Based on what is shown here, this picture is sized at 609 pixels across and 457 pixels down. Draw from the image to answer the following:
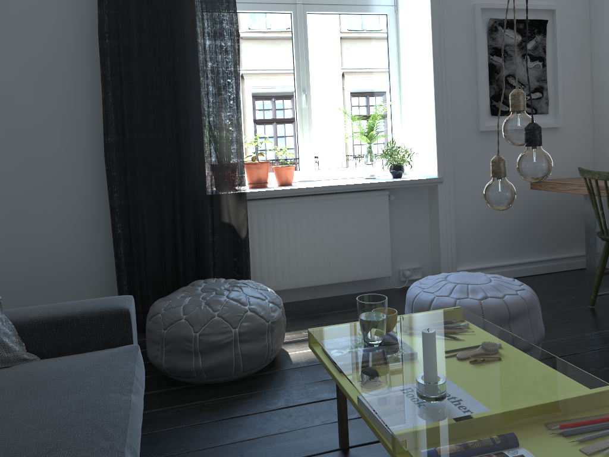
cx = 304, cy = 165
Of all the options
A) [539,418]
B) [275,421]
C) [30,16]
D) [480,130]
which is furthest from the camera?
[539,418]

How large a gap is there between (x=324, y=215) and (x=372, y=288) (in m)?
0.66

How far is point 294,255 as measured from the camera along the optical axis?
11.2 feet

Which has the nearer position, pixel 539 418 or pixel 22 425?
pixel 22 425

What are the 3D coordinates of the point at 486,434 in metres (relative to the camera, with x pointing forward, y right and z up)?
(8.71, 3.03, -4.47)

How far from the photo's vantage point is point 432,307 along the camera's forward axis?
88.4 inches

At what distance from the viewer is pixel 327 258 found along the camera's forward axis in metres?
3.46

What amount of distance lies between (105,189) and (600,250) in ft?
11.7

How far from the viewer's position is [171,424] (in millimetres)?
2002

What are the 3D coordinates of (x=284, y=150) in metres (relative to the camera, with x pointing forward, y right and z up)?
(3.65, -0.14, 0.11)

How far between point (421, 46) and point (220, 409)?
270cm

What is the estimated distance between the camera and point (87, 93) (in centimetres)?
303

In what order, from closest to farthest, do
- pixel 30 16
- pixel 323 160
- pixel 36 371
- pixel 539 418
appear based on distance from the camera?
pixel 36 371, pixel 30 16, pixel 323 160, pixel 539 418

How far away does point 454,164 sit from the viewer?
144 inches

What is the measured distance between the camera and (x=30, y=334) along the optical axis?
1.81m

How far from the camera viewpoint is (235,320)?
2305 mm

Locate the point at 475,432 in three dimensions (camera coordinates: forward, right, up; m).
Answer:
(8.82, 2.88, -4.49)

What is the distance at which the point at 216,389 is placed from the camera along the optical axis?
7.47 ft

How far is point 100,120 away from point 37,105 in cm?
34

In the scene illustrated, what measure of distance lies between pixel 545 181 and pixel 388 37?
155 cm

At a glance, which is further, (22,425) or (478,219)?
(478,219)

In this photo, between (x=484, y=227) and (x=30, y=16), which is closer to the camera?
(x=30, y=16)

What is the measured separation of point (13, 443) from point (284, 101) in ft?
9.53
